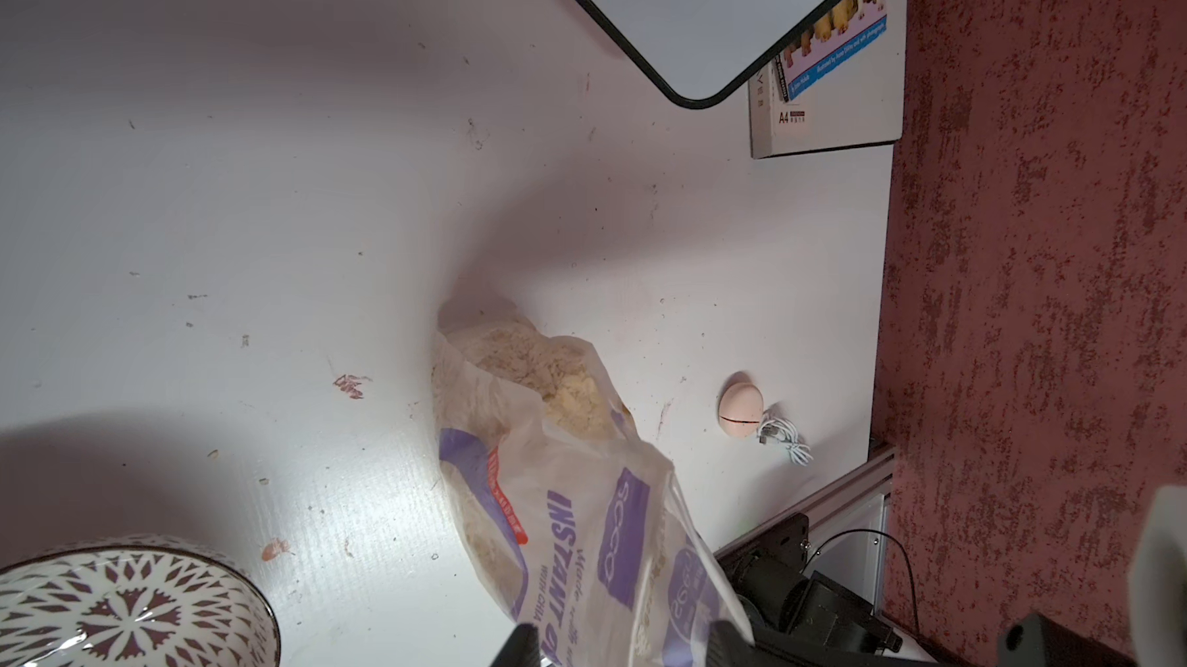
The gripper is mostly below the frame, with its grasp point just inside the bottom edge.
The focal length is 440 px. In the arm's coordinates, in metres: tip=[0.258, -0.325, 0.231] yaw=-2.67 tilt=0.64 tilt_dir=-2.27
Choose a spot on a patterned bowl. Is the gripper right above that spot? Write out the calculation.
Patterned bowl: pixel (139, 645)
Where the gripper would land: (420, 407)
Offset right in the picture ~ -0.135 m
Offset up in the picture ~ -0.086 m
Picture right, in the arm's axes = (cos(yaw), sin(yaw)) = (cos(-2.67), sin(-2.67)) = (-0.891, -0.454)
Picture up, in the arm's axes = (-sin(yaw), cos(yaw)) = (0.454, -0.891)
Move = offset right * picture right + offset up * picture up = -0.135 * (-0.891, -0.454) + (-0.086) * (0.454, -0.891) = (0.081, 0.138) m
New position = tip + move = (0.258, -0.325) + (0.081, 0.138) = (0.339, -0.187) m
Distance to move = sqrt(0.081**2 + 0.138**2) = 0.160 m
Lined up (within 0.02 m)? 0.160 >= 0.02, so no
